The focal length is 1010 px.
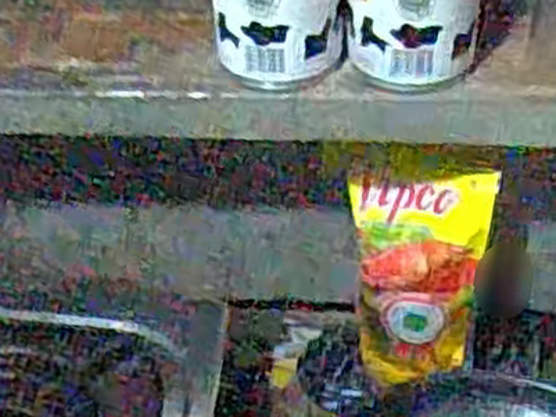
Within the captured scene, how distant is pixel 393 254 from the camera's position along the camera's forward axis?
0.664 meters

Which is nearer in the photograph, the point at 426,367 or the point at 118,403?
the point at 118,403

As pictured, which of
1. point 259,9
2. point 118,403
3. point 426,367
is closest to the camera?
point 259,9

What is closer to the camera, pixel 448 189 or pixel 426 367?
pixel 448 189

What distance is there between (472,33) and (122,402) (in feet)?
1.000

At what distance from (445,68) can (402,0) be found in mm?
51

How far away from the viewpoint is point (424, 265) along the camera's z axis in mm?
658

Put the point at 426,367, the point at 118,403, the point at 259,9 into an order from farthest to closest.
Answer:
the point at 426,367 → the point at 118,403 → the point at 259,9

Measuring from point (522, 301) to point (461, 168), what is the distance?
13.6 cm

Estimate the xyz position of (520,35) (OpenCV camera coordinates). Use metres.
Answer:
(0.137, -0.098, 0.572)

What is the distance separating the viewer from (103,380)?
2.092 ft

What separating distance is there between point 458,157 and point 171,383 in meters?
0.227

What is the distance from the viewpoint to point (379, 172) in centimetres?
65.2

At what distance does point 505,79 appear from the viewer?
584 millimetres

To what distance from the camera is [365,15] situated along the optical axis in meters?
0.538

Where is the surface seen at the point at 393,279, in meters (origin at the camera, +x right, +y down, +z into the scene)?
(0.077, 0.047, 0.670)

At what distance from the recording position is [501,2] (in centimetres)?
56.8

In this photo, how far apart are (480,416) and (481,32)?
270mm

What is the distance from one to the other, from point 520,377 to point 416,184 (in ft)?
0.547

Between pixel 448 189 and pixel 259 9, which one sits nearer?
pixel 259 9

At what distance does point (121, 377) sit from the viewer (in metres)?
0.637

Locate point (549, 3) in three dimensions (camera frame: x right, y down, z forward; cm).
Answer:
(15.1, -11.4, 56.2)

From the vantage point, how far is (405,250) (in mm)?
660
